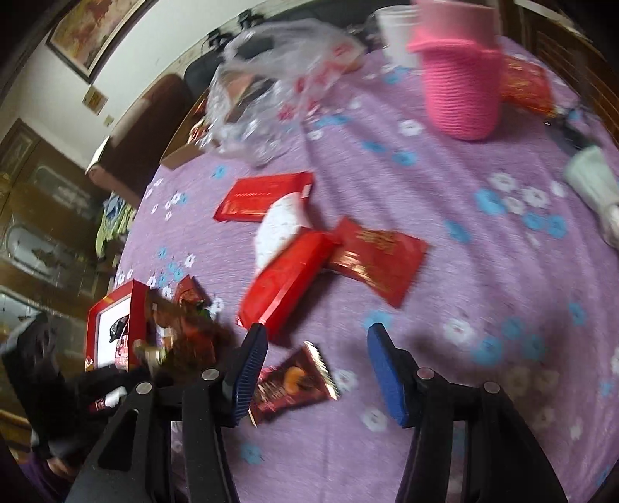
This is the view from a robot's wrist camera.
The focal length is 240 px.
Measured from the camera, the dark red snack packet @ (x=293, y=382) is 16 cm away.
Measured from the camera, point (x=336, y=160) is 23 cm away.
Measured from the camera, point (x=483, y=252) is 14 cm away.
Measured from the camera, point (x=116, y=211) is 147 cm away.
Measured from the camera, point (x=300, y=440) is 15 cm away.
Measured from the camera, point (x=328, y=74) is 23 cm away.
